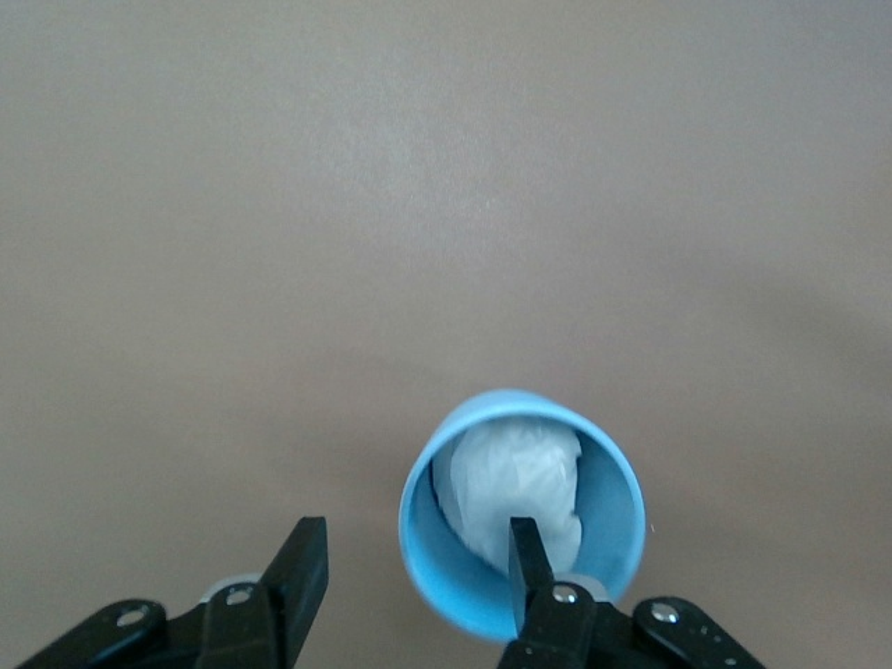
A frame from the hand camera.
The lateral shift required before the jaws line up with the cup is 1.5 centimetres to the right.
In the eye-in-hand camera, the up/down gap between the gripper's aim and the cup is 2.2 centimetres down.
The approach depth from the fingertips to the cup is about 1.4 centimetres.
